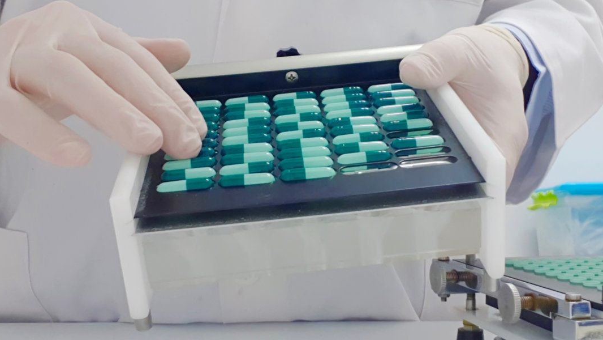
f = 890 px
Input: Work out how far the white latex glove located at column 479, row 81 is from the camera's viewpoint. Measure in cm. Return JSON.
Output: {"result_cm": 50.1}
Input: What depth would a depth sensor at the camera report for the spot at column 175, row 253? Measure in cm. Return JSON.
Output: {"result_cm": 38.6}
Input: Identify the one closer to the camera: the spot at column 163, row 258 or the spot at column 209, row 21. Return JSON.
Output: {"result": "spot at column 163, row 258"}
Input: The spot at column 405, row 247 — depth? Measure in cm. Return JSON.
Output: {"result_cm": 39.8}
